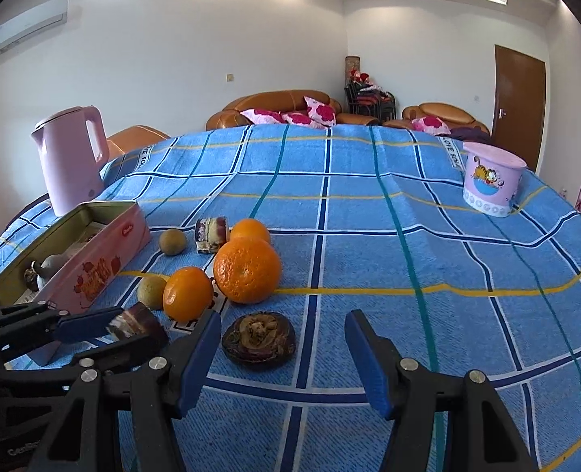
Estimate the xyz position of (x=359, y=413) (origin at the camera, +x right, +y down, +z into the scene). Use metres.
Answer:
(0.037, 0.091, 0.102)

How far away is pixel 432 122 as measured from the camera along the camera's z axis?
103.66 inches

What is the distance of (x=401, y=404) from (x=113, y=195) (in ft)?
1.66

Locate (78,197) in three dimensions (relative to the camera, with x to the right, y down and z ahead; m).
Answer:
(-0.431, -0.087, 0.371)

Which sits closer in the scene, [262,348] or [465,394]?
[465,394]

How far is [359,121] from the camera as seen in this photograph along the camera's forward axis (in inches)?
119.29

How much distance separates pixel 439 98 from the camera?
2955 millimetres

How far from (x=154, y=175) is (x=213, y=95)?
2454 mm

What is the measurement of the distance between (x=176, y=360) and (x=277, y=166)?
35.5 centimetres

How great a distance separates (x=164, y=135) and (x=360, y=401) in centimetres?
140.3

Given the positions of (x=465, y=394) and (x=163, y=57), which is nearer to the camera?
(x=465, y=394)

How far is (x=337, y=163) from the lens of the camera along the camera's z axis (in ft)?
1.26

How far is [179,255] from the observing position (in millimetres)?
227

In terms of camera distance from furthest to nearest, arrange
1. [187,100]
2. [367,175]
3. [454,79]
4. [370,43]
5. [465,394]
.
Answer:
[370,43] > [454,79] > [187,100] > [367,175] > [465,394]

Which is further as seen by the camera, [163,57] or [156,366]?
[163,57]

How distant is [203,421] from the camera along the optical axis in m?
0.10

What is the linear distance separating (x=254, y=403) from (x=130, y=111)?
2.52 metres

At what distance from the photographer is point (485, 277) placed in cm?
17.0

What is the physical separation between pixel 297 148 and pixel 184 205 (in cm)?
20.9

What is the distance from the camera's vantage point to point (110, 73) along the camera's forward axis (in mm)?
1432

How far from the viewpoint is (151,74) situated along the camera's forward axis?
173.5cm

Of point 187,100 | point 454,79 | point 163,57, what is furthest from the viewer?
point 454,79

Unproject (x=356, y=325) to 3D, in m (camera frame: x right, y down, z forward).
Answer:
(0.029, 0.038, 0.100)
